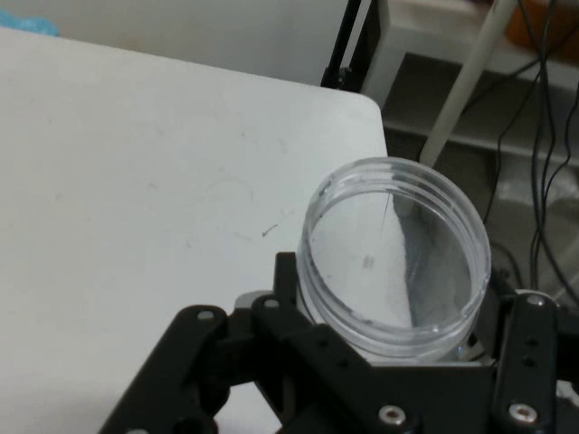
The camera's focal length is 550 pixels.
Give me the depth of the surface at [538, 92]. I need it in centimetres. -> Roughly 142.3 centimetres from the viewpoint.
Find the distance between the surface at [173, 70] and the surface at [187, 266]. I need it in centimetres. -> Somewhere around 29.4 centimetres.
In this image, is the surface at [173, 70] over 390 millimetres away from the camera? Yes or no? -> yes
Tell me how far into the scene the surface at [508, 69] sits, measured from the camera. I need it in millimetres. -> About 1104 millimetres.
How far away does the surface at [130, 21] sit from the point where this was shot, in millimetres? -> Approximately 1032 millimetres.
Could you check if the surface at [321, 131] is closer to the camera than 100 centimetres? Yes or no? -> yes
